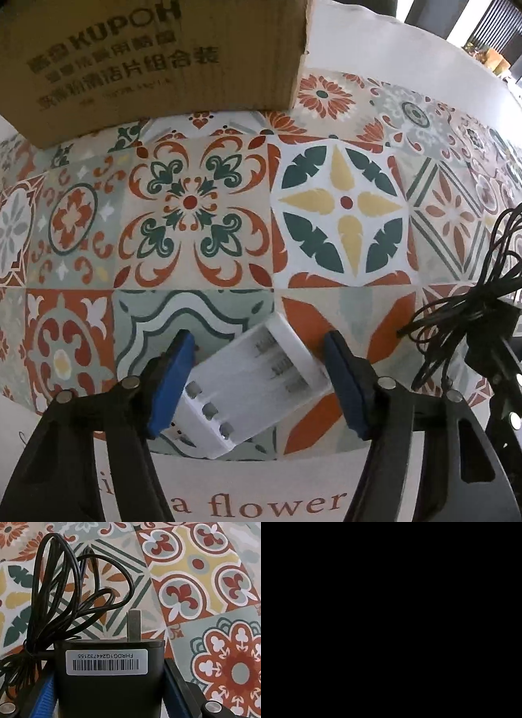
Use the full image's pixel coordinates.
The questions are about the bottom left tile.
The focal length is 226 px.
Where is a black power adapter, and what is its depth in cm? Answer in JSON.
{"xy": [109, 680], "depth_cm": 9.8}
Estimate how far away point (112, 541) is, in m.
0.207
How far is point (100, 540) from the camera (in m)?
0.208
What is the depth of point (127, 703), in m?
0.099
